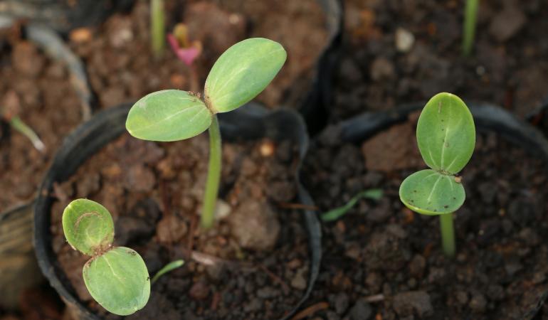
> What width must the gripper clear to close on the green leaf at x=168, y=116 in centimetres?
Around 1.7 centimeters
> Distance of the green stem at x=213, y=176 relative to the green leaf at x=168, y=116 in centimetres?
Around 5.8 centimeters
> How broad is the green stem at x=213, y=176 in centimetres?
Around 0.5 centimeters
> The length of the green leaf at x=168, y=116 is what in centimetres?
Around 3.0 centimeters
